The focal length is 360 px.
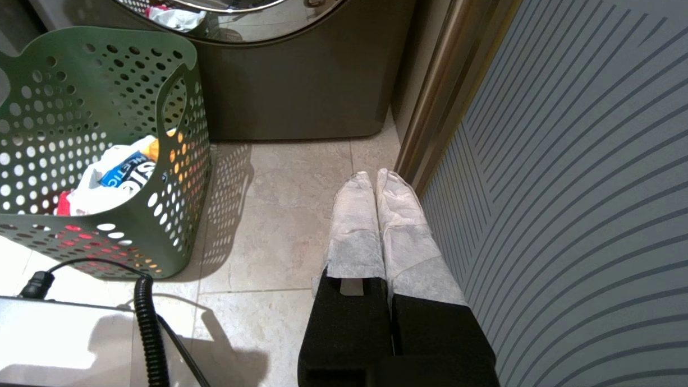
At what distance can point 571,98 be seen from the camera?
0.783 ft

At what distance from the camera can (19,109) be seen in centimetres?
58.1

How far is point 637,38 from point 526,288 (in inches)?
7.33

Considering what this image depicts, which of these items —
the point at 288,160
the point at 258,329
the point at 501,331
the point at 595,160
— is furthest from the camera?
the point at 288,160

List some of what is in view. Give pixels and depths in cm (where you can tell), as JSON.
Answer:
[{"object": "striped grey panel", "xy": [573, 190], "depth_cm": 23.8}, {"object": "black coiled cable", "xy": [148, 330]}]

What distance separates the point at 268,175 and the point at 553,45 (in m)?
0.70

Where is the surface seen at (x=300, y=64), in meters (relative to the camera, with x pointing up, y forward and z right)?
(0.261, 0.726, -0.088)

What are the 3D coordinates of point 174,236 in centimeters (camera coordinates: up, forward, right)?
(-7.3, 61.4, -29.1)

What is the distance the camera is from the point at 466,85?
0.36 metres

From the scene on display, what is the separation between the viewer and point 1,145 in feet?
1.80

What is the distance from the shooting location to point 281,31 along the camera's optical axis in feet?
2.14

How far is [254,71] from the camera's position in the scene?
0.73 m

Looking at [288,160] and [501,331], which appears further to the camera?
[288,160]

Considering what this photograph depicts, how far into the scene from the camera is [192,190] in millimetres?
684

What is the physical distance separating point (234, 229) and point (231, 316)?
0.19 meters

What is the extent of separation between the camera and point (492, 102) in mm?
336

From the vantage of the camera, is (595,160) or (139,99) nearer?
(595,160)

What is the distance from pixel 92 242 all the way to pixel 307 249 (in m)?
0.39
